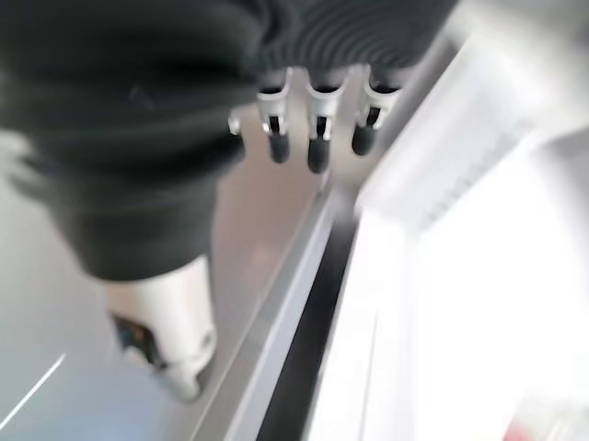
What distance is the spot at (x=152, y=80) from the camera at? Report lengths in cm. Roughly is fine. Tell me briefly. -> Looks like 9 cm.
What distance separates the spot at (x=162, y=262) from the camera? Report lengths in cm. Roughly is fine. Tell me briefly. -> Around 14 cm.
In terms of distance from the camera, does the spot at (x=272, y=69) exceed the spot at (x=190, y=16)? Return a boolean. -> True
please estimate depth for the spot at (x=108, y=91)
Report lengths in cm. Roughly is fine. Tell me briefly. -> Looks like 9 cm.
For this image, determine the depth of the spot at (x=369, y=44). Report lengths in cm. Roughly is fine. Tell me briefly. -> Around 10 cm.
